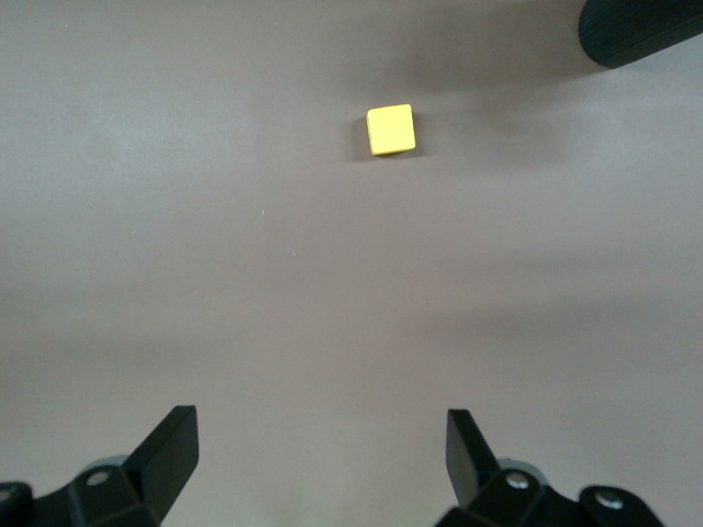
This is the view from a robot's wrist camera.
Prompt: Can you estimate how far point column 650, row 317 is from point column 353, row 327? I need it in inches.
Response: 16.1

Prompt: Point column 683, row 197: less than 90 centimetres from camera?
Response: Yep.

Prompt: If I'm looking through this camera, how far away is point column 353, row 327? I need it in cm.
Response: 58.4

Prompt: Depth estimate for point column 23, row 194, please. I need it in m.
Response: 0.549

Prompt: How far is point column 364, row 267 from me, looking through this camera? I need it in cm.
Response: 56.8

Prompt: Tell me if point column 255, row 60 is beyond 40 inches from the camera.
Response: Nope.

